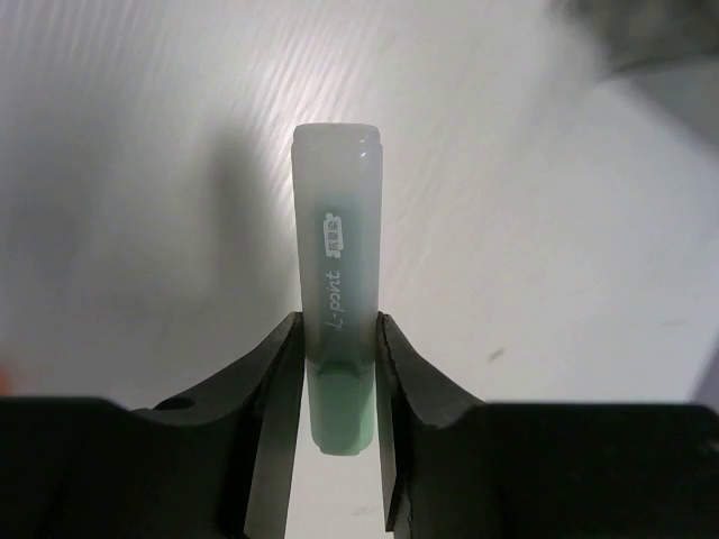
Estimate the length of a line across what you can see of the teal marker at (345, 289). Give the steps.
Actual size ≈ 2.2 cm
Edge pixels: (301, 289), (378, 289)
Size in the image = 378 − 301 = 77 px
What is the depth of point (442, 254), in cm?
23.8
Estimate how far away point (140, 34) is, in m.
0.16
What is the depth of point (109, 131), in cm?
16.9
